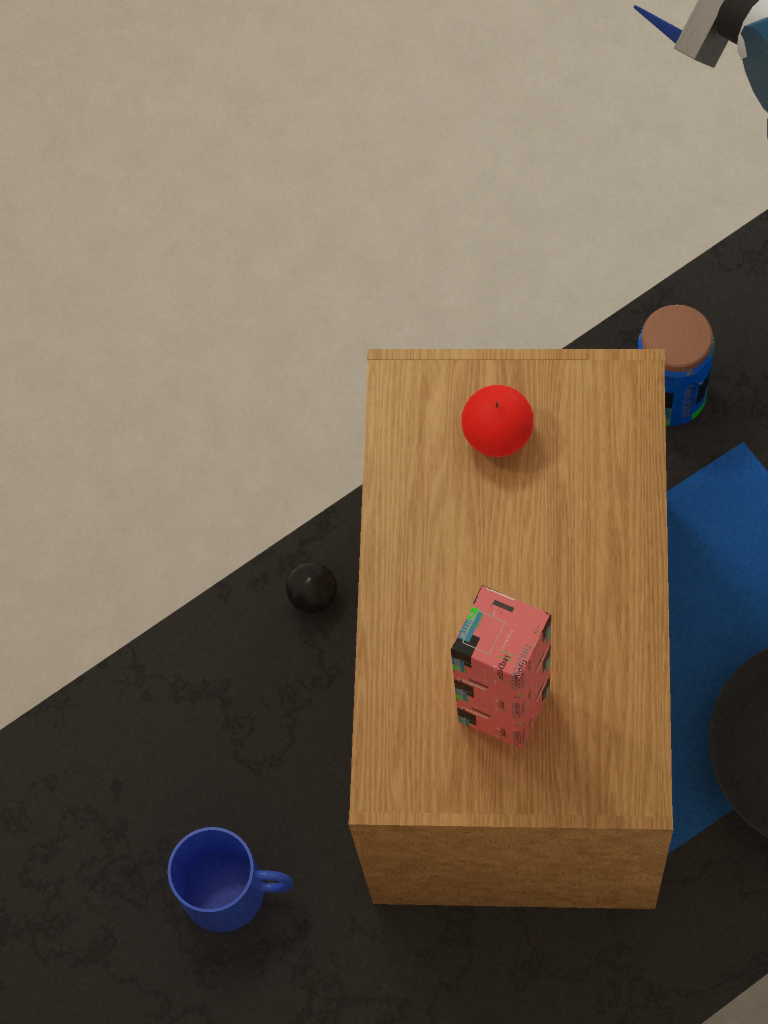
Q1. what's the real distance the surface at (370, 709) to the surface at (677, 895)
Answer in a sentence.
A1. The Euclidean distance from the surface at (370, 709) to the surface at (677, 895) measures 1.5 ft.

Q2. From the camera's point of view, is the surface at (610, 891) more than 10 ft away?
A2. Nope.

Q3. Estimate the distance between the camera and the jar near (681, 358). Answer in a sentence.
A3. In camera coordinates, the jar near (681, 358) has a depth of 7.8 ft.

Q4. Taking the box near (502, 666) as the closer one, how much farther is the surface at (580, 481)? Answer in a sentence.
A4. The camera's distance to the surface at (580, 481) is greater than its distance to the box near (502, 666) by 0.9 ft.

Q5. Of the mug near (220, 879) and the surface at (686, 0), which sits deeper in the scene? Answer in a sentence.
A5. Between the mug near (220, 879) and the surface at (686, 0), the one lying at greater depth is the surface at (686, 0).

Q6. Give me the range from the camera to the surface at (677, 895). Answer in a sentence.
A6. The distance between the camera and the surface at (677, 895) comes out to 7.6 ft.

